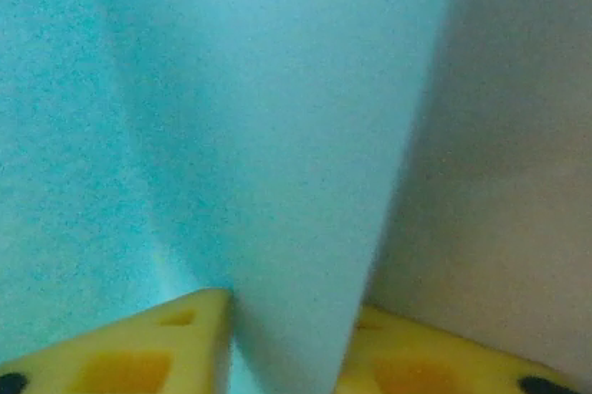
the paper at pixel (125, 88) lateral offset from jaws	0.025 m to the left
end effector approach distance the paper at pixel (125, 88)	0.018 m
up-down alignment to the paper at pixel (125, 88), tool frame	0.034 m up
